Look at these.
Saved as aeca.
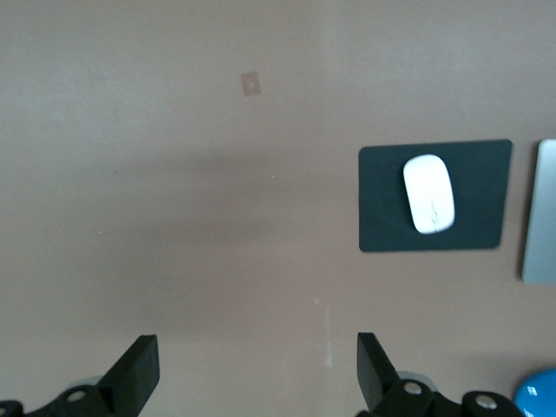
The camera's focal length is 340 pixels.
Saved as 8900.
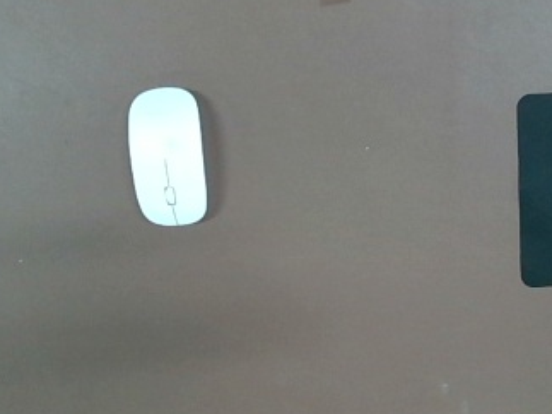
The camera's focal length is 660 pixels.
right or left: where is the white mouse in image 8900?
Left.
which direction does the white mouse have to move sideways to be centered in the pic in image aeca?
Left.
